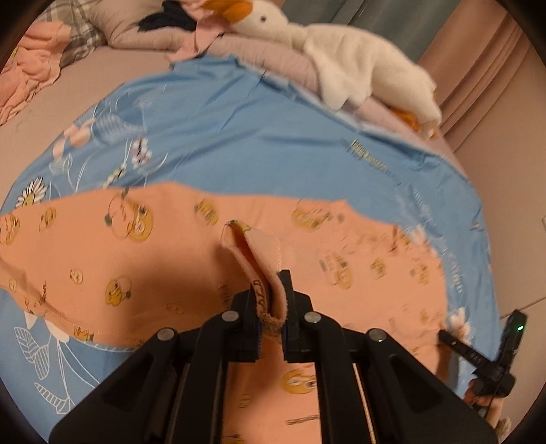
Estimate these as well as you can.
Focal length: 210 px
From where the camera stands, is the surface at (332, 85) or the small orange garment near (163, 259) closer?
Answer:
The small orange garment near (163, 259)
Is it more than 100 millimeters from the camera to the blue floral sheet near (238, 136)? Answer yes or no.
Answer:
Yes
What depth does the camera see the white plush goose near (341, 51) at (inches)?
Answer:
14.8 inches
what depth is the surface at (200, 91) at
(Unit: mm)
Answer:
275 millimeters
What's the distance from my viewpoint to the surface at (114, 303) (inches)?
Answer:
4.4 inches
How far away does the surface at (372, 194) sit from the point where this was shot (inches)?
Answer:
12.2 inches
